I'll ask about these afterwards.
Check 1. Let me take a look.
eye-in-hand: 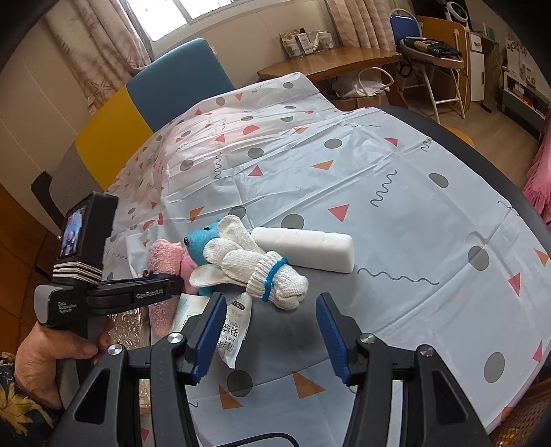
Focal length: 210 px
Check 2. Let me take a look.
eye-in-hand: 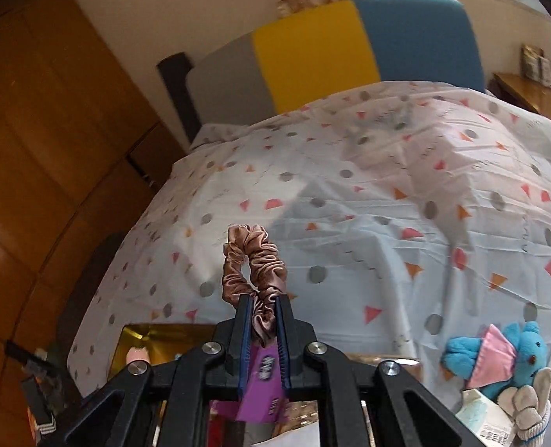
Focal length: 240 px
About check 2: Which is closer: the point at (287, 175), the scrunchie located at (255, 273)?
scrunchie located at (255, 273)
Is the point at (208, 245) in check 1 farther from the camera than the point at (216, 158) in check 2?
no
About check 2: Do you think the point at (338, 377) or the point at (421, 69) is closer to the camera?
point at (338, 377)
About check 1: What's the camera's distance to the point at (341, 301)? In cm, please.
19.1
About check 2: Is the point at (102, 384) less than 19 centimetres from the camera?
no
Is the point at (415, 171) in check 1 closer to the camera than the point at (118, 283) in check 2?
yes
